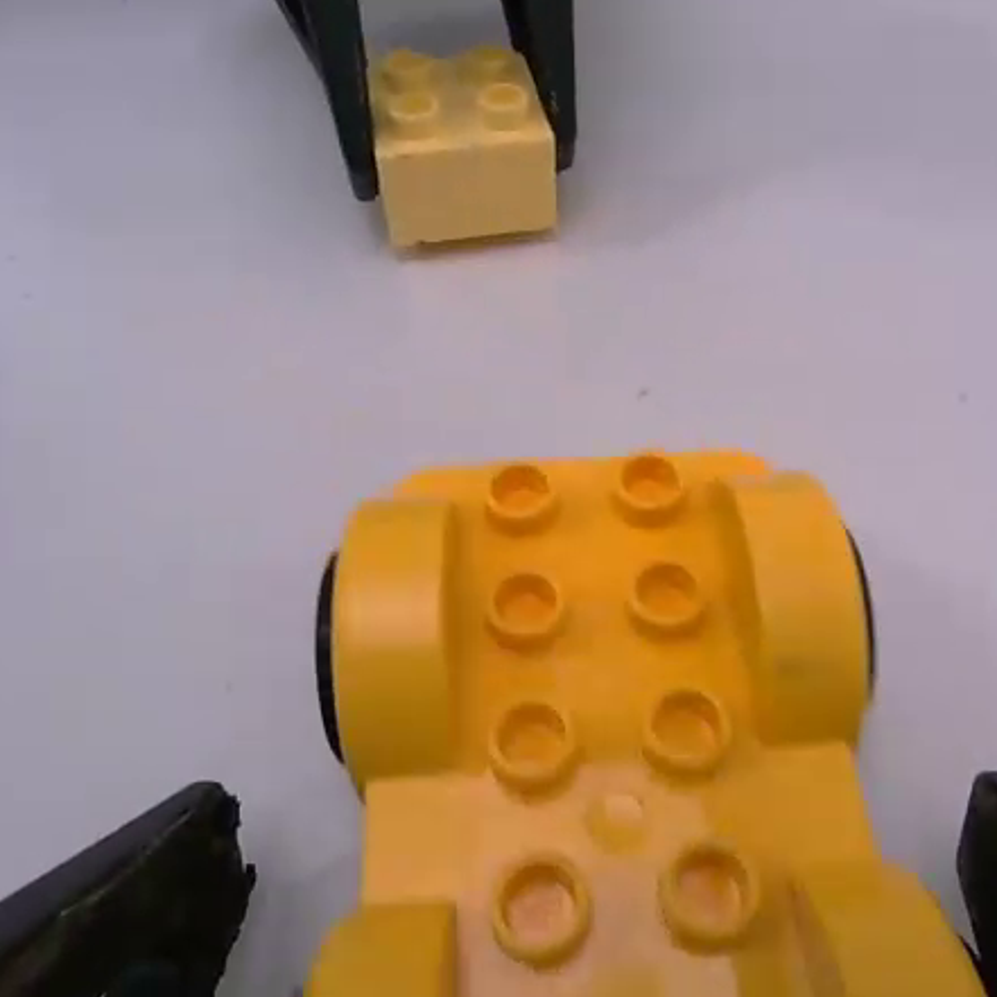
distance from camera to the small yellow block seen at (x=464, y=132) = 160 mm
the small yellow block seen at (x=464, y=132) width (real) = 31 mm
